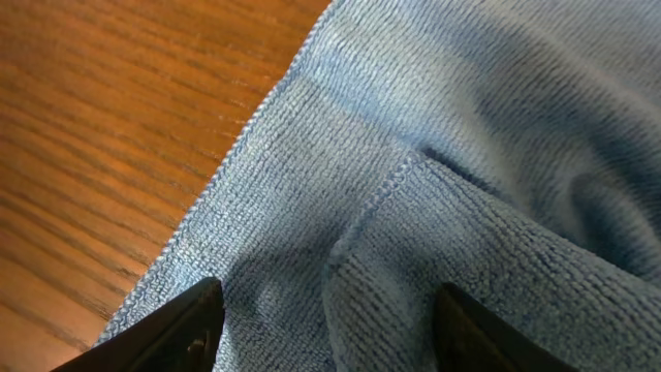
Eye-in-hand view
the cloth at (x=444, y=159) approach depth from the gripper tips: 3 cm
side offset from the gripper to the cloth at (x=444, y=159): 4 cm right
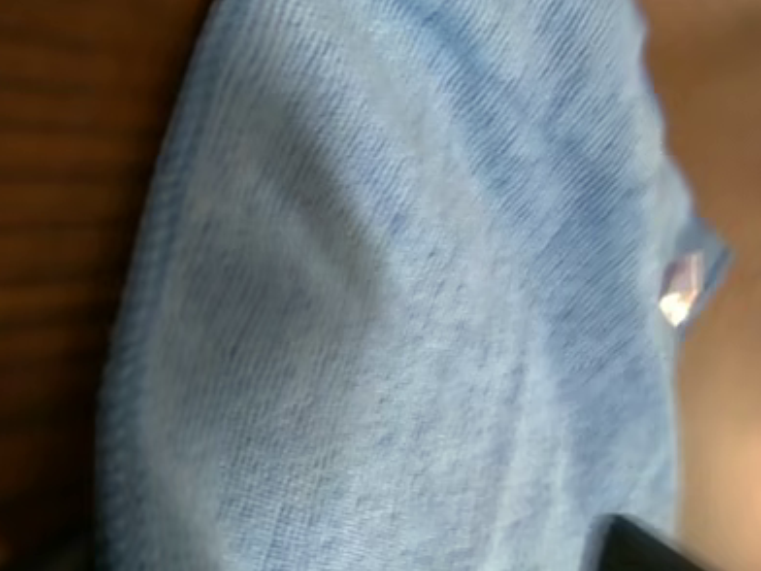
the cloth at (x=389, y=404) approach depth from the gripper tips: 5 cm
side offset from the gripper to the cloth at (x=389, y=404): 1 cm right
